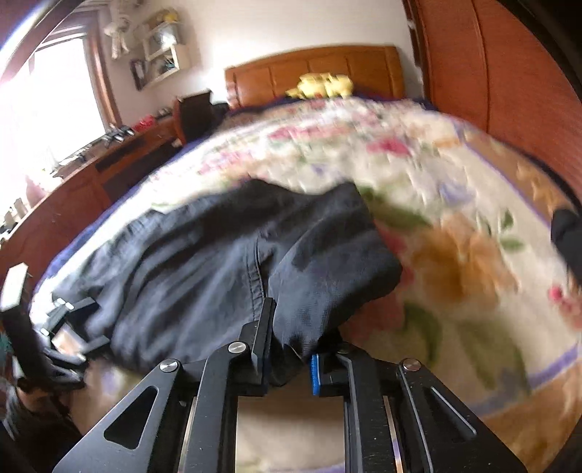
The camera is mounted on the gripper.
**Question:** The surface at 184,385 vs the surface at 159,81: is the first one nearer the camera? Yes or no?
**Answer:** yes

**Question:** How far does the camera sit from the surface at 423,320 in centimeters? No need to be exact. Spell it out.
**Answer:** twenty-one centimetres

**Question:** How far do you reckon the surface at 271,76 is from the surface at 213,122 in centimeters? No need to be exact. Spell it out.
**Answer:** sixty centimetres

